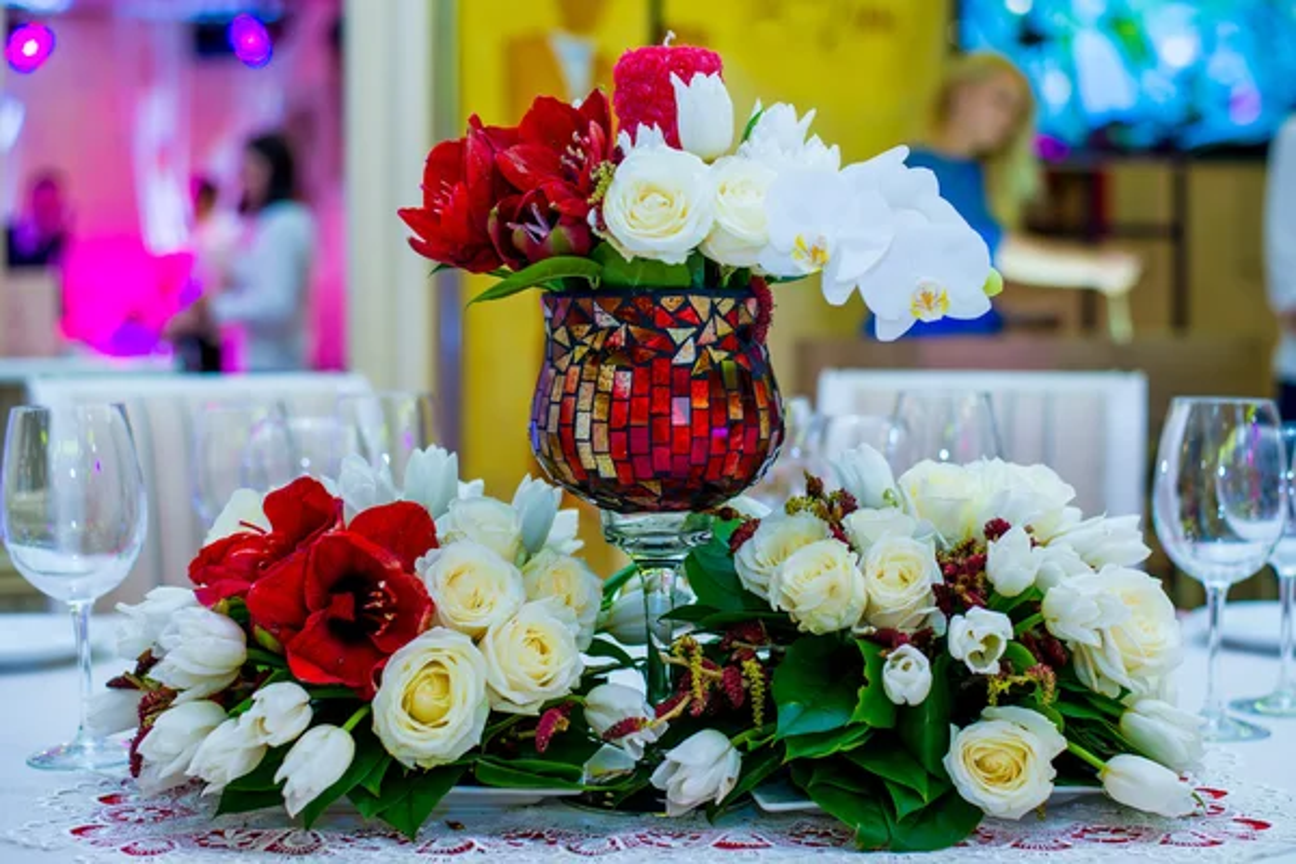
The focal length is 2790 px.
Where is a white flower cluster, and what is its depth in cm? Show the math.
Pixel: (795, 212)
Endpoints: (627, 156), (990, 273)
Apparent size = sqrt((990 - 627)^2 + (273 - 156)^2) = 381 px
True size: about 23.8 cm
Depth = focal length * true size / apparent size = 2790 * 23.8 / 381 = 174.3 cm
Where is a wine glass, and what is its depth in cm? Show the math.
Pixel: (1221, 515)
Endpoints: (1221, 402), (1221, 739)
Apparent size = 739 - 402 = 337 px
True size: about 25.2 cm
Depth = focal length * true size / apparent size = 2790 * 25.2 / 337 = 208.6 cm
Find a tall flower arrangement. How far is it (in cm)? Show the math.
Pixel: (694, 201)
Endpoints: (426, 167), (983, 245)
Apparent size = sqrt((983 - 426)^2 + (245 - 167)^2) = 562 px
True size: about 35.4 cm
Depth = focal length * true size / apparent size = 2790 * 35.4 / 562 = 175.7 cm
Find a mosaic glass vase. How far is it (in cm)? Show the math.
Pixel: (653, 422)
Endpoints: (649, 292), (662, 694)
Apparent size = sqrt((662 - 649)^2 + (694 - 292)^2) = 402 px
True size: about 25.8 cm
Depth = focal length * true size / apparent size = 2790 * 25.8 / 402 = 179.1 cm
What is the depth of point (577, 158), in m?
1.780
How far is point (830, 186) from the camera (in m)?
1.727
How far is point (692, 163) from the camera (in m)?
1.737
